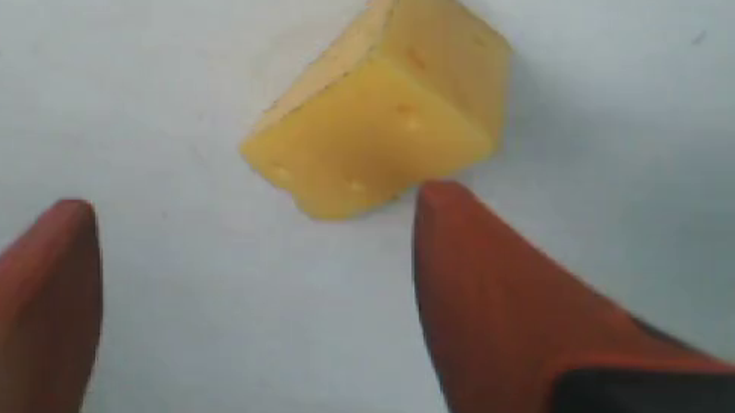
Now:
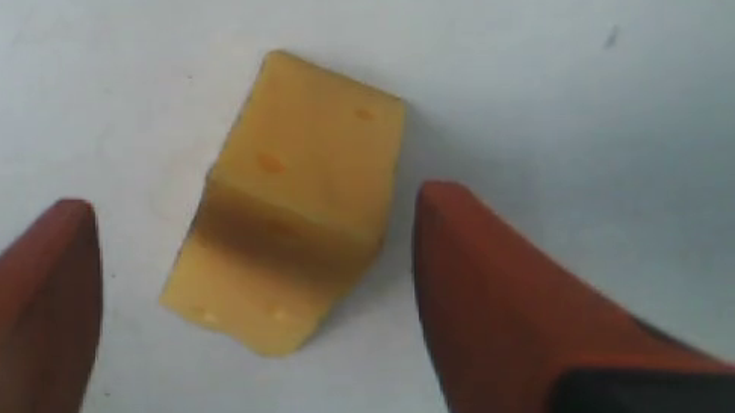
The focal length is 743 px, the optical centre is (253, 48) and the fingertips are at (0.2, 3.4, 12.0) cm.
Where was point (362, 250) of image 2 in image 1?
[479, 148]
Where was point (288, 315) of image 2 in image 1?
[364, 187]
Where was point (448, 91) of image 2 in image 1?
[547, 40]
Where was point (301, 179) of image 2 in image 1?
[438, 78]
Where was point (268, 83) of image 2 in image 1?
out of view
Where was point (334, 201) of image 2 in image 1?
[462, 103]
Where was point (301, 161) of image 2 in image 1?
[438, 63]
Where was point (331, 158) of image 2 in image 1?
[459, 68]
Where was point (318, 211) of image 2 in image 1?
[449, 107]
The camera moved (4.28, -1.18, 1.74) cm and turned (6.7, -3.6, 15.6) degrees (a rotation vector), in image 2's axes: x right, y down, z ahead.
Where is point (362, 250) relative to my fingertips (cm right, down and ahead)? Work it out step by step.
Same point in image 1: (479, 148)
Lens distortion: small
With the camera's turn undone = (479, 148) rotated by (-6.7, 3.6, -15.6) degrees = (567, 166)
Parallax in x = 567 - 362 = 205 px
Pixels from centre = 567 - 253 = 314 px
Depth = (focal length · move right - pixels from centre · move ahead) / parallax = (743 · 4.28 - 314 · 1.74) / 205 = (3180.04 - 546.36) / 205 = 2633.68 / 205 = 12.8 cm
Right of the camera = (x - centre x) · depth / focal length = (362 - 253) · 12.8 / 743 = 1.9 cm
Down from the camera = (y - centre y) · depth / focal length = (250 - 48) · 12.8 / 743 = 3.5 cm
Offset = (right, down, depth) - fingertips = (1.9, 3.5, 12.8) - (0.2, 3.4, 12.0) = (1.7, 0.1, 0.8) cm
Is that point where the fingertips would close? maybe
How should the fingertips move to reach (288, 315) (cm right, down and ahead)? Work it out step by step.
Same point in image 1: (364, 187)
Lens distortion: small
With the camera's turn undone = (364, 187) rotated by (-6.7, 3.6, -15.6) degrees = (462, 237)
Parallax in x = 462 - 288 = 174 px
Pixels from centre = 462 - 253 = 209 px
Depth = (focal length · move right - pixels from centre · move ahead) / parallax = (743 · 4.28 - 209 · 1.74) / 174 = (3180.04 - 363.66) / 174 = 2816.38 / 174 = 16.2 cm
Right of the camera = (x - centre x) · depth / focal length = (288 - 253) · 16.2 / 743 = 0.8 cm
Down from the camera = (y - centre y) · depth / focal length = (315 - 48) · 16.2 / 743 = 5.8 cm
Offset = (right, down, depth) - fingertips = (0.8, 5.8, 16.2) - (0.2, 3.4, 12.0) = (0.6, 2.4, 4.2) cm
Is that point where the fingertips would close? no
